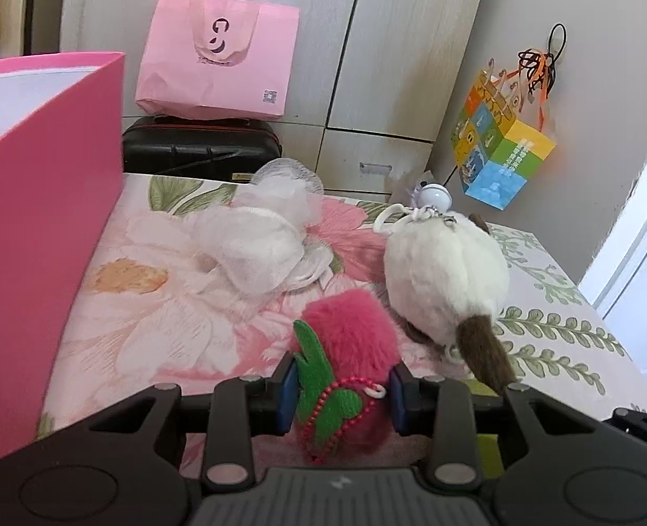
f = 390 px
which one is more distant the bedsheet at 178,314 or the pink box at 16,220 The bedsheet
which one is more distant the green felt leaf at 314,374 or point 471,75 Point 471,75
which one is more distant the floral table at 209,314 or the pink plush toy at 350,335 The floral table
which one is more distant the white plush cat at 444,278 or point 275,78 Point 275,78
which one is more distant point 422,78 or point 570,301 Point 422,78
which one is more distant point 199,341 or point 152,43 Point 152,43
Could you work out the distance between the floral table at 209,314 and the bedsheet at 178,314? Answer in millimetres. 17 millimeters
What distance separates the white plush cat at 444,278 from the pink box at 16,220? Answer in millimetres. 192 millimeters
